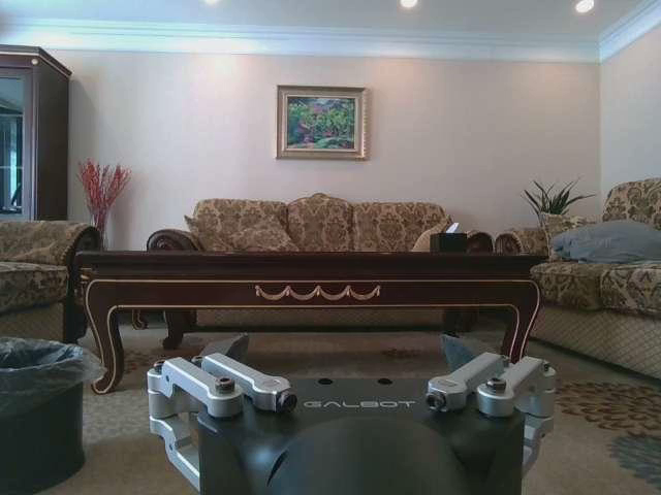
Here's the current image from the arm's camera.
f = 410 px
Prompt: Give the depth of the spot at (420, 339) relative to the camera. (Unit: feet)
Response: That's 7.8 ft.

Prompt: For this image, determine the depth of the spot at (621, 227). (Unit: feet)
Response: Roughly 6.6 ft.

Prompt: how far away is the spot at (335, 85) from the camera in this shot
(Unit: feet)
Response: Its depth is about 11.8 ft.

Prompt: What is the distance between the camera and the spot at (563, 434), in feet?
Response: About 3.6 ft from the camera.

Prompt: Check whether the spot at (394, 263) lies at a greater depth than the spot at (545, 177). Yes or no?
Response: no

